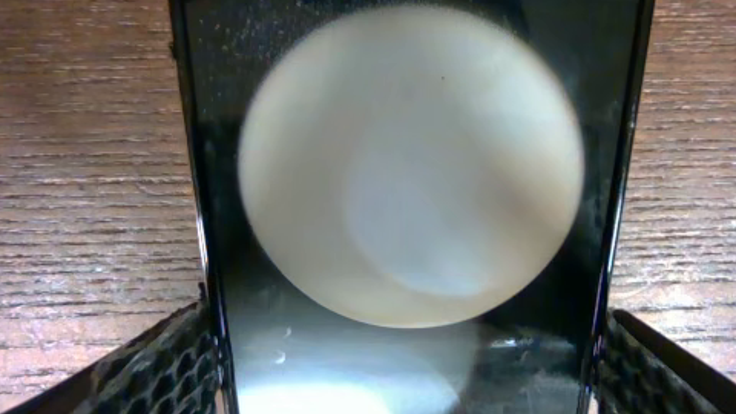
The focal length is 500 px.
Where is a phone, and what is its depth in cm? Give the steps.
Location: (410, 189)
Edges: (190, 155), (627, 155)
Size in the image = 627 - 190 = 437 px
Real size ≈ 7.7 cm
Depth = focal length × real size / size in the image = 500 × 7.7 / 437 = 8.8 cm
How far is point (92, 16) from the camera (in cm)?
8.3
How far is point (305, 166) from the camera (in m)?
0.09
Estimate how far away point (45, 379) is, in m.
0.10
